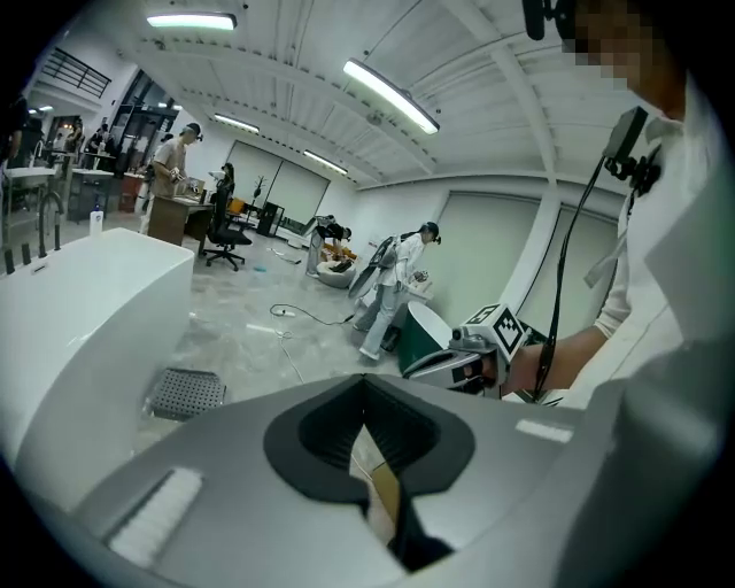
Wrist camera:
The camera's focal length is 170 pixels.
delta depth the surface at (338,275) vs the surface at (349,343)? It's 153 centimeters deeper.
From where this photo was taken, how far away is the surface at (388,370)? Roughly 166 centimeters from the viewpoint.
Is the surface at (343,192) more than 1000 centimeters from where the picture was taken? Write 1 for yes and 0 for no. 0
